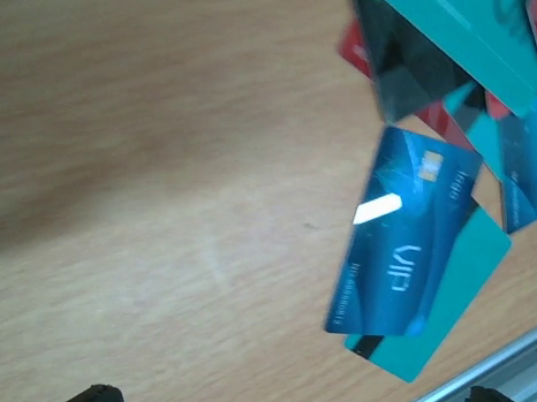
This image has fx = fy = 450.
<question>How much does the blue VIP card at <413, 213> measure along its longest side, in inches?</question>
<answer>roughly 3.4 inches</answer>
<question>Where along the depth axis is the blue VIP card at <413, 213>, counting from the camera, in inches?</question>
<answer>roughly 7.2 inches</answer>
<question>How far is the blue VIP card at <413, 213> from the teal card at <482, 245>, in inches?</question>
<answer>roughly 1.9 inches</answer>
